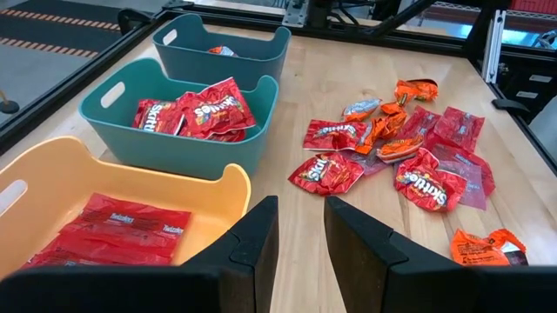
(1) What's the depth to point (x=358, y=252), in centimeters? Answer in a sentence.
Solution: Point (x=358, y=252) appears at a camera distance of 7.3 cm.
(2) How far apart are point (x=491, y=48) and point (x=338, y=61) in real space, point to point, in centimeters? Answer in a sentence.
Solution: The actual distance between point (x=491, y=48) and point (x=338, y=61) is close to 33.2 cm.
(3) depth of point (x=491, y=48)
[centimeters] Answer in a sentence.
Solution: From the viewpoint of this photo, point (x=491, y=48) is 59.6 cm away.
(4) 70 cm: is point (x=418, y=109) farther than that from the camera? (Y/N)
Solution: N
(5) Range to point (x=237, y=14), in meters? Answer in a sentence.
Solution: Point (x=237, y=14) is at a depth of 0.700 m.
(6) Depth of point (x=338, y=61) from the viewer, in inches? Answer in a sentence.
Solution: Looking through the camera, point (x=338, y=61) is about 23.2 in away.
